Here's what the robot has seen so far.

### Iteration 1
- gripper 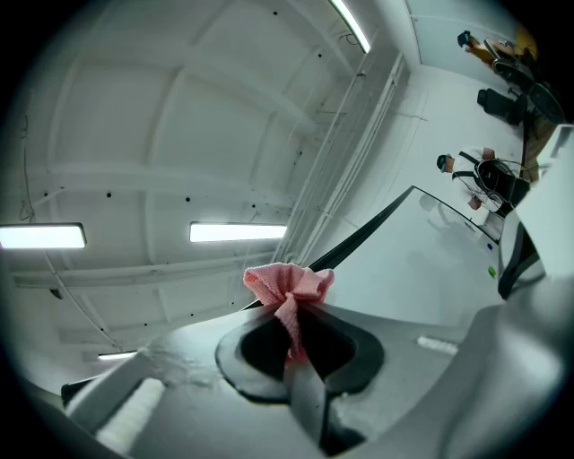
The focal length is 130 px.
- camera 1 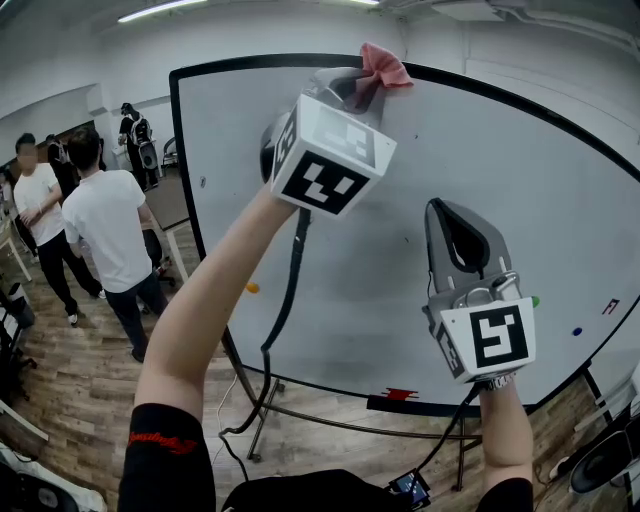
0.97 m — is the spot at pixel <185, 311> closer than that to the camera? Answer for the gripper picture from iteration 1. No
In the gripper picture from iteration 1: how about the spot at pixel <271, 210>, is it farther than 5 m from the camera No

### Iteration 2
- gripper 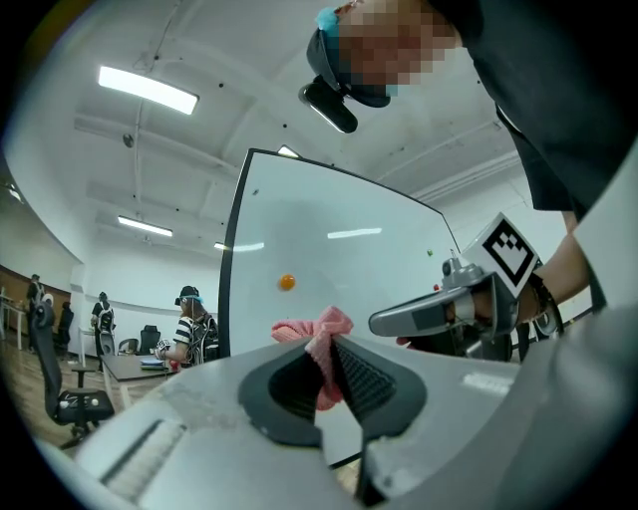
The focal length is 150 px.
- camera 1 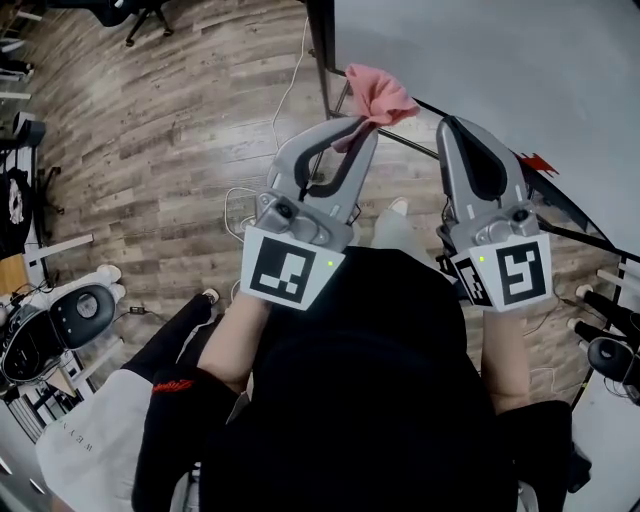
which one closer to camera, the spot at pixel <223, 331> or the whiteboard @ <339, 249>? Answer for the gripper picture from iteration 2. spot at pixel <223, 331>
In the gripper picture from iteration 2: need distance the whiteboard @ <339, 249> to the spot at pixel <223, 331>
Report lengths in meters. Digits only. 0.34
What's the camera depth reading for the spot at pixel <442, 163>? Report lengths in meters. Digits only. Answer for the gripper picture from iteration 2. 2.19
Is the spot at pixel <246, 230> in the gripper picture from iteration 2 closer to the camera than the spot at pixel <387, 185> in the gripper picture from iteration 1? Yes
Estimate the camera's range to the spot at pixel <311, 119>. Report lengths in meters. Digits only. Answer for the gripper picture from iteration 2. 1.79
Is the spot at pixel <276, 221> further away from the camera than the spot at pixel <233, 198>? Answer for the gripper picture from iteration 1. Yes
